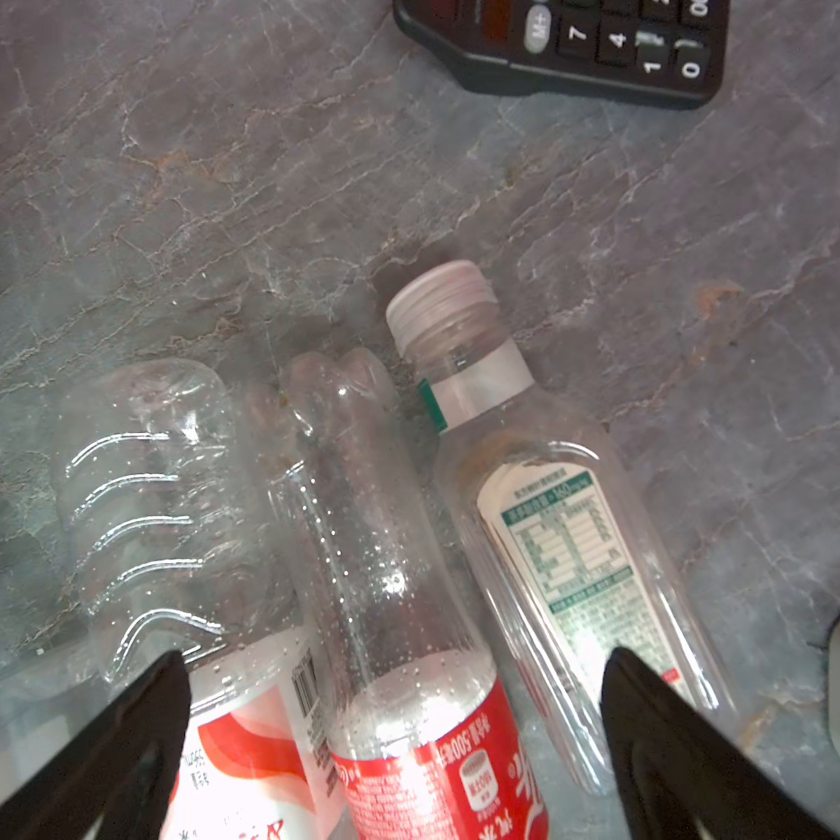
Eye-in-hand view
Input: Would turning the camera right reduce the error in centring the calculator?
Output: yes
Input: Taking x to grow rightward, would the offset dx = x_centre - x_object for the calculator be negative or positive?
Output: negative
